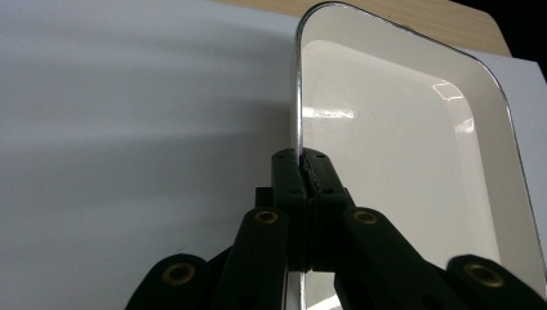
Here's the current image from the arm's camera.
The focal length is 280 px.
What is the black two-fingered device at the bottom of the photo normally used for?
Gripping and picking up objects
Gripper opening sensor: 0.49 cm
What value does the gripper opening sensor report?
The gripper opening sensor reports 0.49 cm.
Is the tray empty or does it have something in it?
The part of the tray in view looks empty.
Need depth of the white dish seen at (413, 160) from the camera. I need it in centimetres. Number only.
19.3
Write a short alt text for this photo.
A black robot gripper holds the rim of a shiny white tray with a dark edge, on a pale surface.
